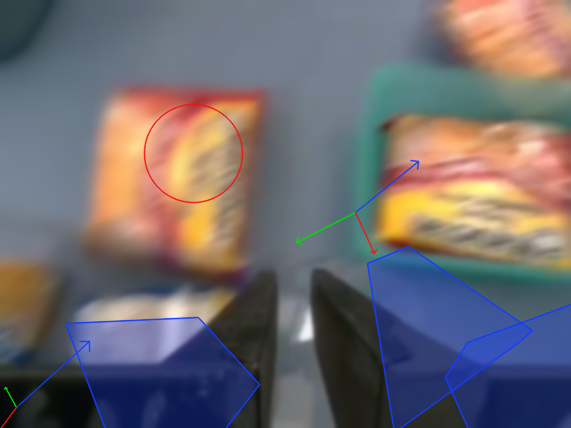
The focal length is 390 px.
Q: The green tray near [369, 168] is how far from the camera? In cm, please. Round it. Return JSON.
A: {"answer_cm": 27}
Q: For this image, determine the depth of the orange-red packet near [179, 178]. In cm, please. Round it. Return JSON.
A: {"answer_cm": 25}
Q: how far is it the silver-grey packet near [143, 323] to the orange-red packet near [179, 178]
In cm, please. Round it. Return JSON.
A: {"answer_cm": 9}
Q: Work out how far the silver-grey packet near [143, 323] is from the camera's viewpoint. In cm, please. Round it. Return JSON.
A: {"answer_cm": 22}
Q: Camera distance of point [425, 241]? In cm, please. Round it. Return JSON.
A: {"answer_cm": 25}
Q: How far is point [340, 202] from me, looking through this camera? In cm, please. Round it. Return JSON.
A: {"answer_cm": 29}
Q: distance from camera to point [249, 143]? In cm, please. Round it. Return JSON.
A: {"answer_cm": 27}
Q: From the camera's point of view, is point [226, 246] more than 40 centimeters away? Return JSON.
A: {"answer": false}
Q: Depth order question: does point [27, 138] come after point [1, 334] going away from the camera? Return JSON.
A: {"answer": true}
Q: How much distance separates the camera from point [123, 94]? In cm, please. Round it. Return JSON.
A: {"answer_cm": 27}
